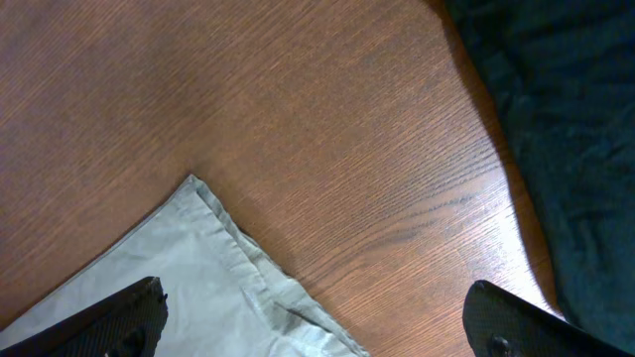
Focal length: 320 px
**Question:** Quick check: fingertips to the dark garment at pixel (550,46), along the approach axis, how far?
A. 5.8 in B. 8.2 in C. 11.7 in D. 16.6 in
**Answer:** A

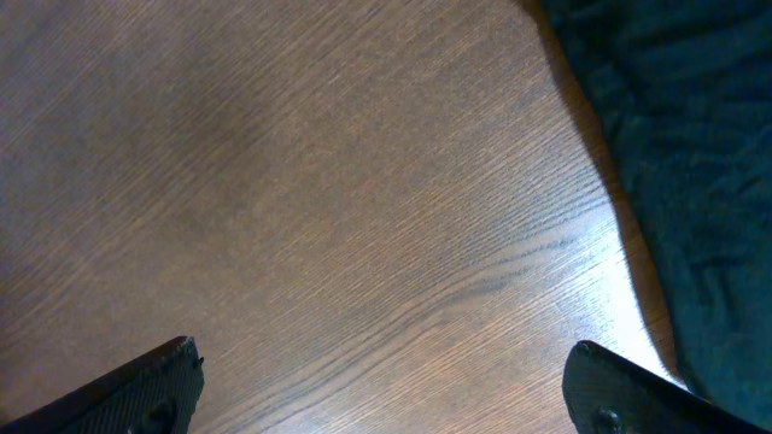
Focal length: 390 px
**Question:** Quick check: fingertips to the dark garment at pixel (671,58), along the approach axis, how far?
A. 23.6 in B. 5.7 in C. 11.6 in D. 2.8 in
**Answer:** B

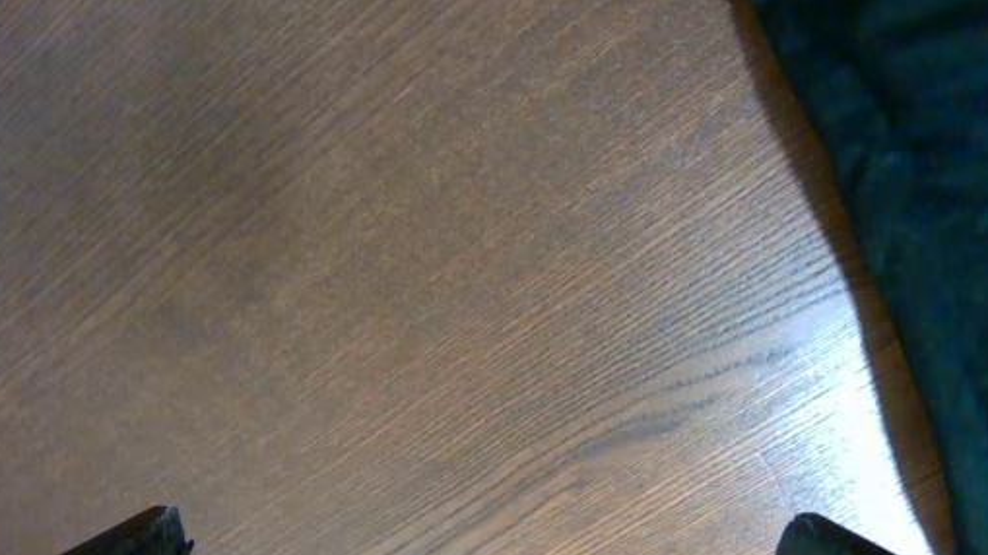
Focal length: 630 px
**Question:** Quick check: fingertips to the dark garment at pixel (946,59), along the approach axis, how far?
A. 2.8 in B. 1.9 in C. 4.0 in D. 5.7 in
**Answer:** D

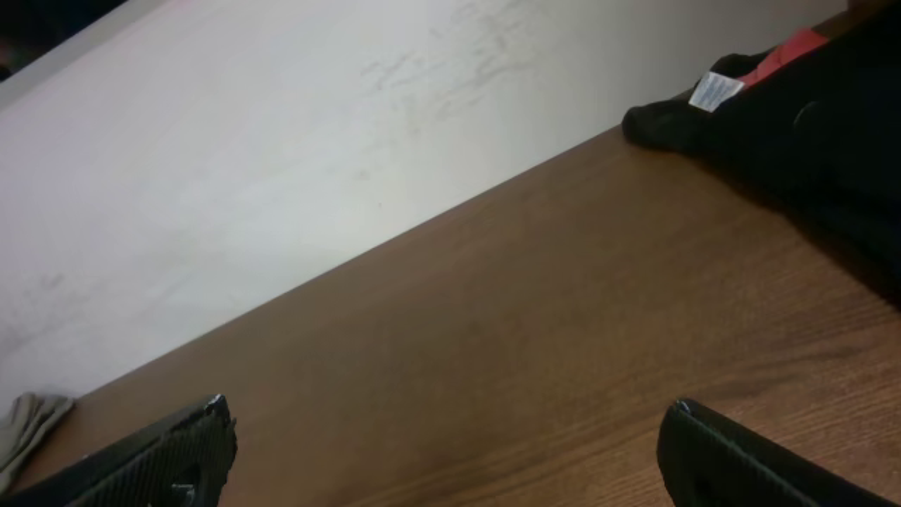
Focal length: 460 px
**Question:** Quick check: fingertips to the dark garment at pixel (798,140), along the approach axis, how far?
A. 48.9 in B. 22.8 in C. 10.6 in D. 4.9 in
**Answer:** C

